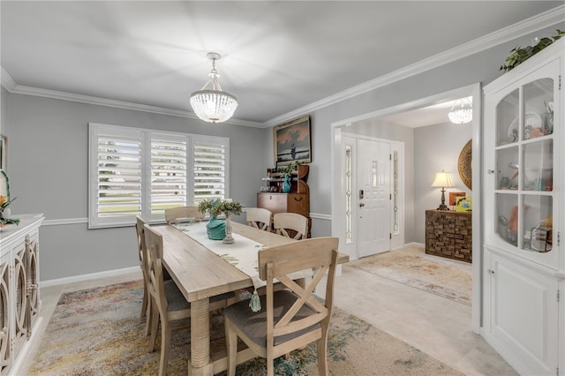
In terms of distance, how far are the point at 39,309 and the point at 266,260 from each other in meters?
2.69

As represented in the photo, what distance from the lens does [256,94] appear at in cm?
359

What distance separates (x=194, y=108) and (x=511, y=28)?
271cm

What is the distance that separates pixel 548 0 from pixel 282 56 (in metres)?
1.97

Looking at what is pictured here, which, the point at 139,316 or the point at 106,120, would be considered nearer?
the point at 139,316

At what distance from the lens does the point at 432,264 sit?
4289mm

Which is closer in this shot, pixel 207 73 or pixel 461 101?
pixel 207 73

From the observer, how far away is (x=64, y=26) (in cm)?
202

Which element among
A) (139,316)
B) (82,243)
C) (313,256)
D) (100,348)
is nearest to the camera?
(313,256)

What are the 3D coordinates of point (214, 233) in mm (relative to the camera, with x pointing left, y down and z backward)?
(634, 422, -2387)

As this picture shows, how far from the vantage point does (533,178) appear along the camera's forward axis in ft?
5.74

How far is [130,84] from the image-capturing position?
3.19 metres

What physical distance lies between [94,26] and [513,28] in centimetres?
329

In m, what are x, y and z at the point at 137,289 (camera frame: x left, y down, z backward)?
(1.86, 1.31, -3.30)

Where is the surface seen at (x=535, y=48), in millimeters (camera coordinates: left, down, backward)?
(-1699, -934, -1729)

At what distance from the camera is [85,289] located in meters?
3.28

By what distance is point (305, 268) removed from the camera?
1.37 meters

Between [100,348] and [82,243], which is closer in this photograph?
[100,348]

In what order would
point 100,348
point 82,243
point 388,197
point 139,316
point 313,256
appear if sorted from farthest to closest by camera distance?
1. point 388,197
2. point 82,243
3. point 139,316
4. point 100,348
5. point 313,256

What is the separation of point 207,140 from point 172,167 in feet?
2.57

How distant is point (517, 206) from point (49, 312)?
439 cm

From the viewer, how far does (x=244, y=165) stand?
16.6 feet

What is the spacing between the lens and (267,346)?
1.33 m
